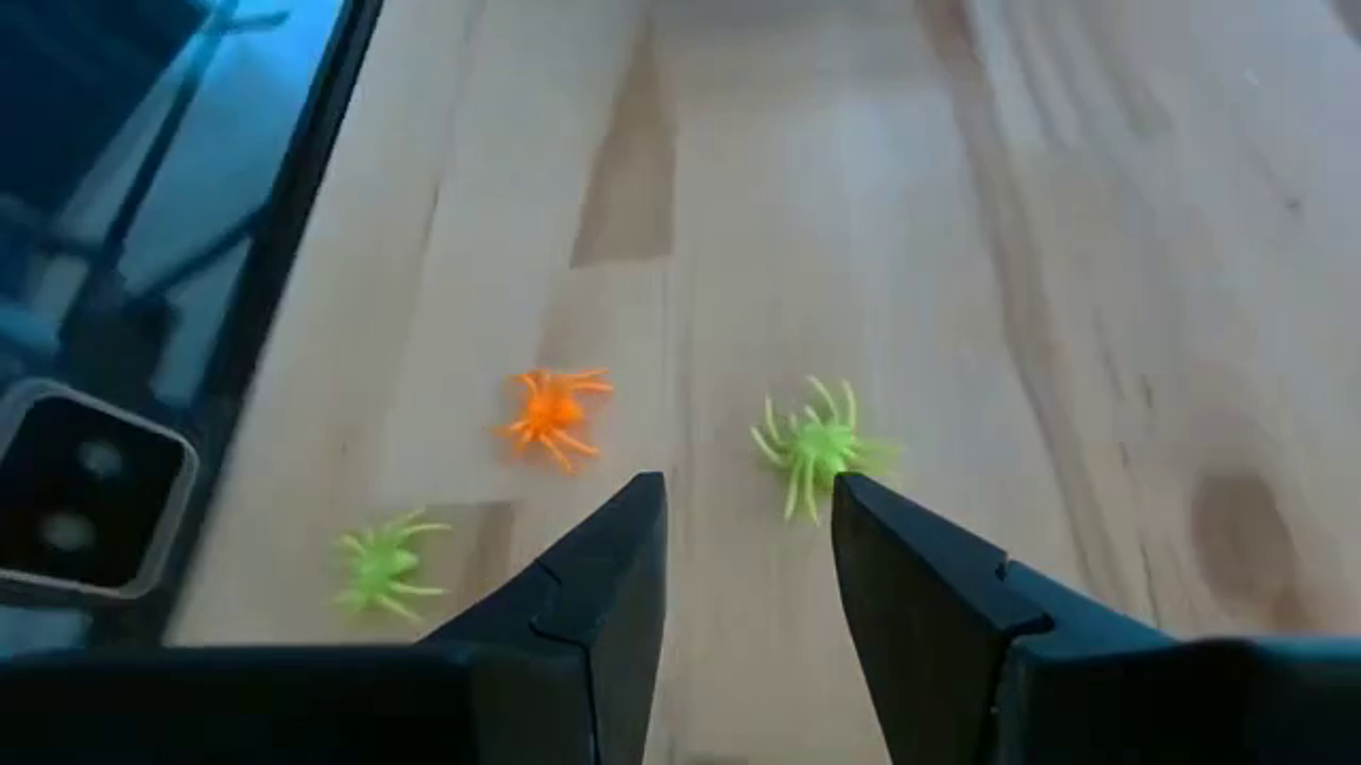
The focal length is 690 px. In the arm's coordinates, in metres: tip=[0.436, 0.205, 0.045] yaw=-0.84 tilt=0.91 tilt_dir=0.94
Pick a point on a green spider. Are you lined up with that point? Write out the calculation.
Green spider: at (824, 449)
Where the gripper would land if lowered vertically: (801, 573)
Error right in the image ≈ 0.008 m
Error up in the image ≈ 0.028 m
Image right, in the arm's axes = (cos(yaw), sin(yaw)) = (cos(-0.84), sin(-0.84)) = (0.667, -0.745)
Image up, in the arm's axes = (-sin(yaw), cos(yaw)) = (0.745, 0.667)
Move = error right × image right + error up × image up = 0.008 × (0.667, -0.745) + 0.028 × (0.745, 0.667) = (0.026, 0.013) m
New position = tip + move = (0.436, 0.205) + (0.026, 0.013) = (0.462, 0.218) m
Distance to move = √(0.026² + 0.013²) = 0.029 m
Lined up (within 0.02 m)? 0.029 ≥ 0.02, so no
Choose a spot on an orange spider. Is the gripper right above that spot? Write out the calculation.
Orange spider: at (556, 413)
Where the gripper would land if lowered vertically: (801, 573)
Error right in the image ≈ -0.061 m
Error up in the image ≈ 0.045 m
Image right, in the arm's axes = (cos(yaw), sin(yaw)) = (cos(-0.84), sin(-0.84)) = (0.667, -0.745)
Image up, in the arm's axes = (-sin(yaw), cos(yaw)) = (0.745, 0.667)
Move = error right × image right + error up × image up = -0.061 × (0.667, -0.745) + 0.045 × (0.745, 0.667) = (-0.007, 0.075) m
New position = tip + move = (0.436, 0.205) + (-0.007, 0.075) = (0.429, 0.280) m
Distance to move = √((-0.007)² + 0.075²) = 0.075 m
Lined up (within 0.02 m)? 0.075 ≥ 0.02, so no
